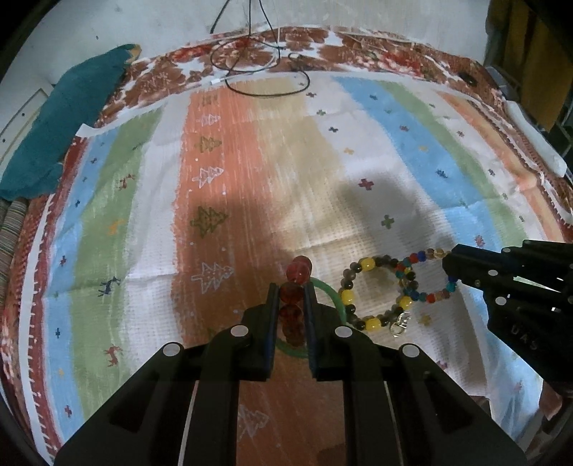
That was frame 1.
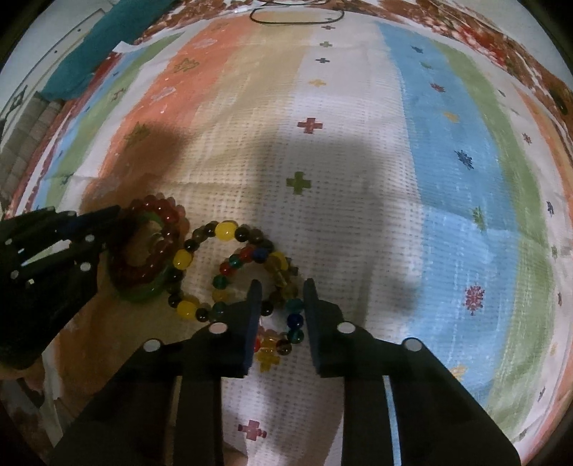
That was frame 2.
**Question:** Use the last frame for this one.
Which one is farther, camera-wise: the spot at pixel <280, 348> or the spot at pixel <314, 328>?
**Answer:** the spot at pixel <280, 348>

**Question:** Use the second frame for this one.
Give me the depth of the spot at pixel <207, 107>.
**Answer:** around 18.0 centimeters

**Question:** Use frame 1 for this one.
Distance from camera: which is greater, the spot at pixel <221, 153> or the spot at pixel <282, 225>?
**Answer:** the spot at pixel <221, 153>

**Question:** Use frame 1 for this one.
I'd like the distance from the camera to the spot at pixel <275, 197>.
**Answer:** around 24.2 centimeters

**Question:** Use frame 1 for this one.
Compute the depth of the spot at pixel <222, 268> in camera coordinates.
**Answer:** around 20.1 centimeters

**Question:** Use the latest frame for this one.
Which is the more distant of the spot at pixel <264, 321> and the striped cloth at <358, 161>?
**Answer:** the striped cloth at <358, 161>

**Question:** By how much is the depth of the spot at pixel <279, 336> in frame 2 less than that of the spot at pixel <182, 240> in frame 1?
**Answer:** 9.6 centimeters

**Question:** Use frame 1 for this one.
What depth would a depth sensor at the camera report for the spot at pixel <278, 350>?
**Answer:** around 16.5 centimeters

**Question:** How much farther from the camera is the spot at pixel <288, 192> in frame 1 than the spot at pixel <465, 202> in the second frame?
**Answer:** 12.1 centimeters

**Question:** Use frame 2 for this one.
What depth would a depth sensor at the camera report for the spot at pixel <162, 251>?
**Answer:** around 13.4 centimeters

